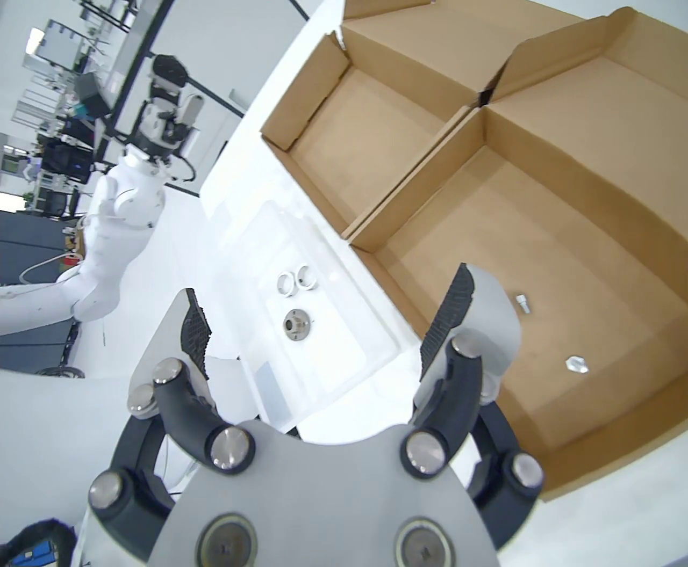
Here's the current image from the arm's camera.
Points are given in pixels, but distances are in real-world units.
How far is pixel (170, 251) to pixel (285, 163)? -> Approximately 2.670 m.
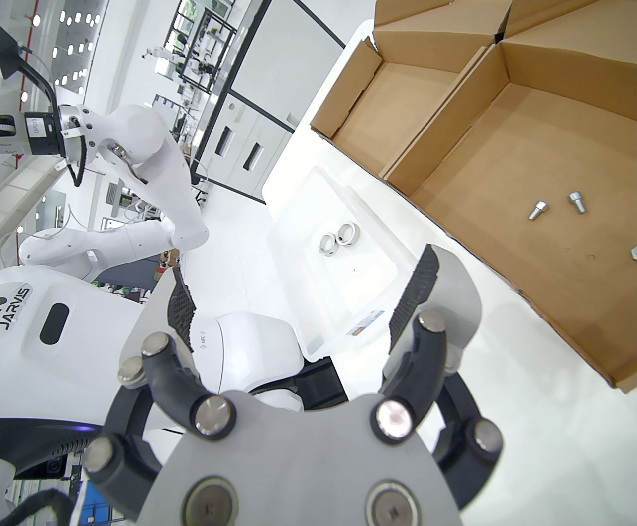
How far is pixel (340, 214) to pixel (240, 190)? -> Approximately 0.750 m.
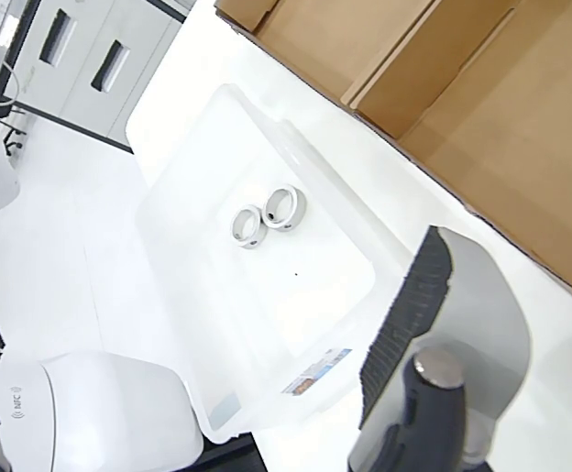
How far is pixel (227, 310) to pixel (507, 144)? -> Approximately 0.330 m.
